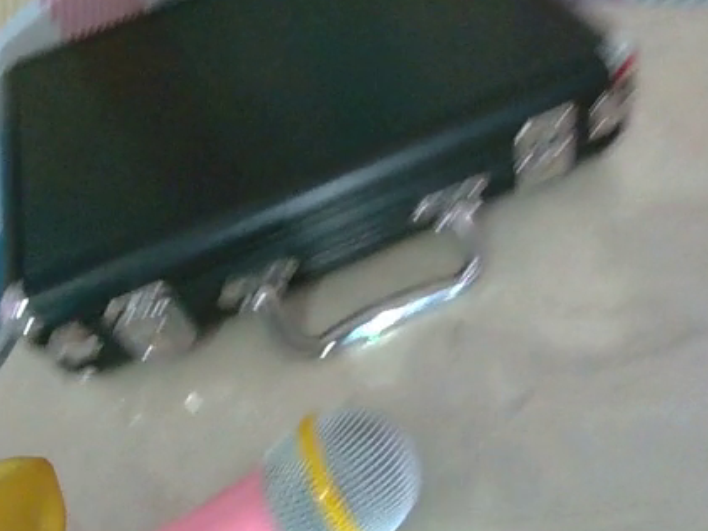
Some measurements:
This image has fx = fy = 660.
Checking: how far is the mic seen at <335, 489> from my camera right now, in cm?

About 21.7 cm.

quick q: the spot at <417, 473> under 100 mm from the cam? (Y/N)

N.

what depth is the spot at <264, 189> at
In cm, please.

About 28.1 cm.

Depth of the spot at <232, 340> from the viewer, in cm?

About 31.9 cm.

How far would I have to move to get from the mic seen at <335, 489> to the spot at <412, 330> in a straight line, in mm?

About 100 mm.

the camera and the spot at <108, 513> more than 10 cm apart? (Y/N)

Y.

